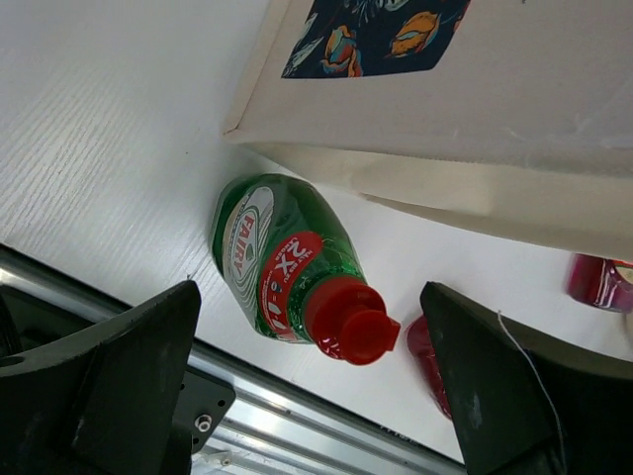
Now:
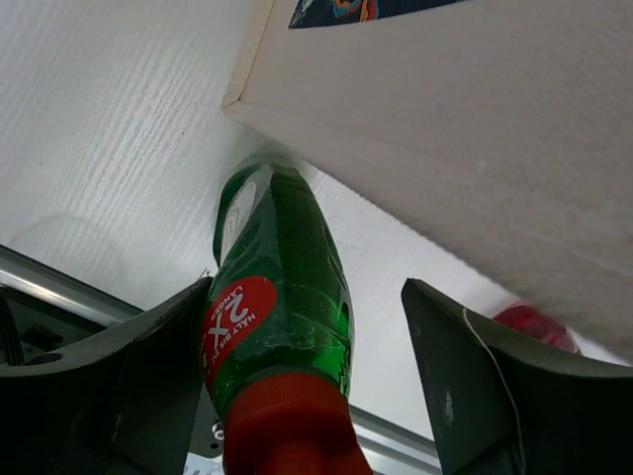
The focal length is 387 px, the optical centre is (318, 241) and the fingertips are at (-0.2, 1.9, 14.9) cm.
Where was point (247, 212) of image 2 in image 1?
[270, 204]
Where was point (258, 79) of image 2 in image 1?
[255, 114]
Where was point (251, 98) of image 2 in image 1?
[249, 127]
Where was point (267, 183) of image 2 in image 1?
[284, 183]
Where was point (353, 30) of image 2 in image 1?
[343, 82]
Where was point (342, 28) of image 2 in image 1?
[333, 80]
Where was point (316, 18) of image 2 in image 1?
[308, 72]
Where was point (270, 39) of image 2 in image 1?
[265, 84]
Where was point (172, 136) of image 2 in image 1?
[174, 154]
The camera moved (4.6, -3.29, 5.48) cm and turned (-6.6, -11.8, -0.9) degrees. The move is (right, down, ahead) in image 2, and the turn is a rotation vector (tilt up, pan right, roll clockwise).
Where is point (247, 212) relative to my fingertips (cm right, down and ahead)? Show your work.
In image 1: (270, 204)
Lens distortion: small
With the camera's turn undone = (270, 204) rotated by (6.6, 11.8, 0.9) degrees = (351, 158)
Parallax in x = 351 − 247 = 104 px
Pixels from centre = 351 − 318 = 33 px
Depth = (focal length × move right − pixels from centre × move ahead) ÷ parallax = (387 × 4.6 − 33 × 5.48) ÷ 104 = (1780.2 − 180.84) ÷ 104 = 1599.36 ÷ 104 = 15.4 cm
Right of the camera = (x − centre x) × depth ÷ focal length = (247 − 318) × 15.4 ÷ 387 = -2.8 cm
Down from the camera = (y − centre y) × depth ÷ focal length = (212 − 241) × 15.4 ÷ 387 = -1.2 cm
Offset = (right, down, depth) − fingertips = (-2.8, -1.2, 15.4) − (-0.2, 1.9, 14.9) = (-2.6, -3.1, 0.5) cm
Between the fingers? no
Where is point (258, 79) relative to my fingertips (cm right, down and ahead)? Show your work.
In image 1: (255, 114)
Lens distortion: small
With the camera's turn undone = (255, 114) rotated by (6.6, 11.8, 0.9) degrees = (337, 64)
Parallax in x = 337 − 258 = 79 px
Pixels from centre = 337 − 318 = 19 px
Depth = (focal length × move right − pixels from centre × move ahead) ÷ parallax = (387 × 4.6 − 19 × 5.48) ÷ 79 = (1780.2 − 104.12) ÷ 79 = 1676.08 ÷ 79 = 21.2 cm
Right of the camera = (x − centre x) × depth ÷ focal length = (258 − 318) × 21.2 ÷ 387 = -3.3 cm
Down from the camera = (y − centre y) × depth ÷ focal length = (79 − 241) × 21.2 ÷ 387 = -8.9 cm
Offset = (right, down, depth) − fingertips = (-3.3, -8.9, 21.2) − (-0.2, 1.9, 14.9) = (-3.1, -10.8, 6.3) cm
Between the fingers? no
